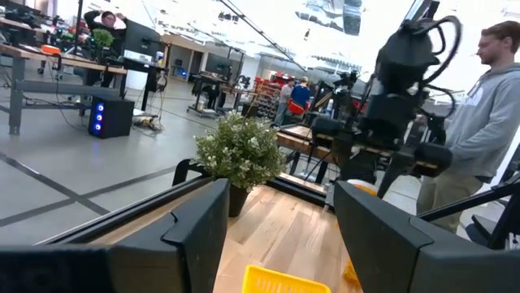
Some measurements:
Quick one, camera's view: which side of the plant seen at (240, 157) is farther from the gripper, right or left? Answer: Left
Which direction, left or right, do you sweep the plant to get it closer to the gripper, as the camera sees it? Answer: Right
